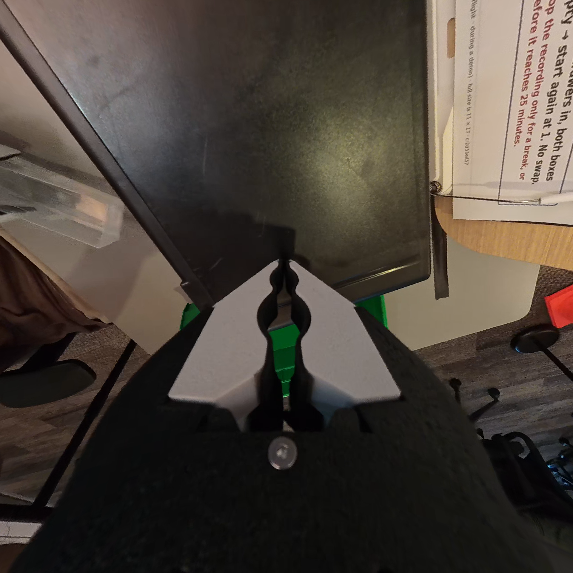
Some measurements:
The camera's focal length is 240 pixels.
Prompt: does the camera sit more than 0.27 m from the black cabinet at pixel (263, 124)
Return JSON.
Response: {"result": false}

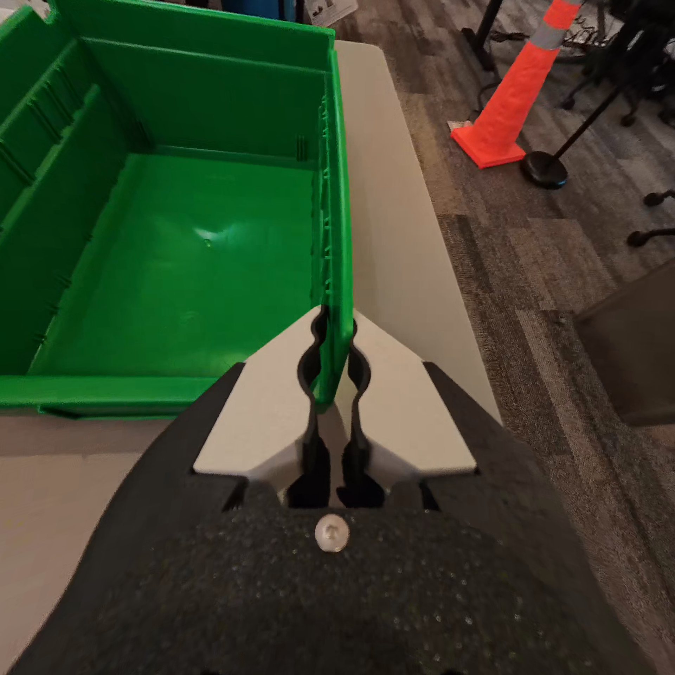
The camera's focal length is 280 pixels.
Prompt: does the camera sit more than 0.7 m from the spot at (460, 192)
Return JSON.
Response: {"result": true}

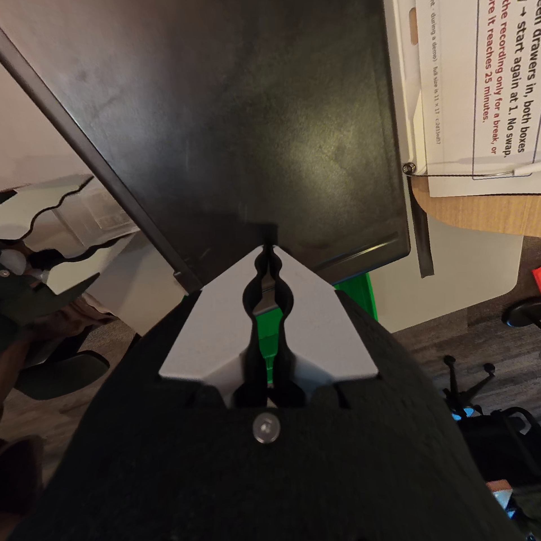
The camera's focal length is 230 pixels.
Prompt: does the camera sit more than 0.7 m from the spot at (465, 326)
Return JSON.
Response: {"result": true}

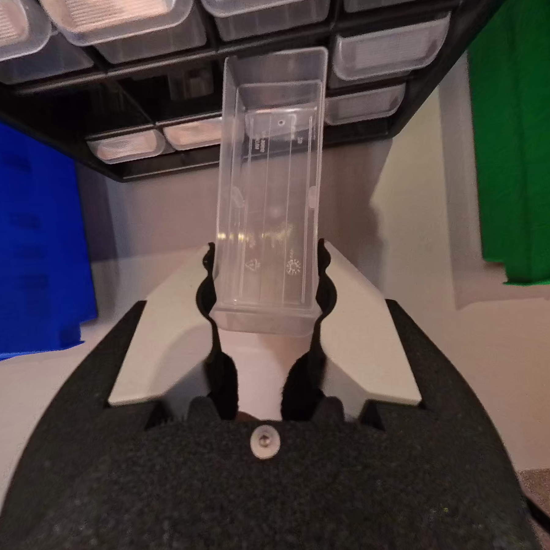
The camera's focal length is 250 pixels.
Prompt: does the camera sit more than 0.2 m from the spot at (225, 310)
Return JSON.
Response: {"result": false}

